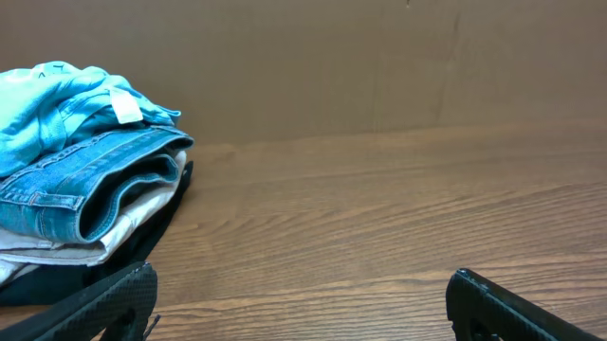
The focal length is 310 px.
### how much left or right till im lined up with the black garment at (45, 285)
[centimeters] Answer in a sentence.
The horizontal offset in the image from the tool tip to the black garment at (45, 285) is 24.0 cm left.

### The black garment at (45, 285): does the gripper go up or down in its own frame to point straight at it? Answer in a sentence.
In the tool frame, pointing straight at the black garment at (45, 285) requires the gripper to move down.

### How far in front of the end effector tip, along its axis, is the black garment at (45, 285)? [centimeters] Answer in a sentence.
In the gripper's forward direction, the gap from the tips to the black garment at (45, 285) measures 13.6 cm.

